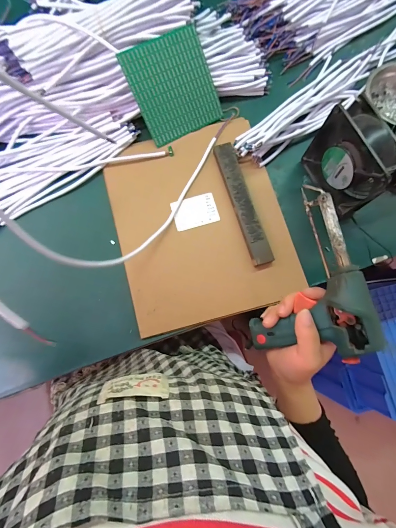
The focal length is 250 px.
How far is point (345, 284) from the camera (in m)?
0.265
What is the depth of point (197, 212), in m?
0.400
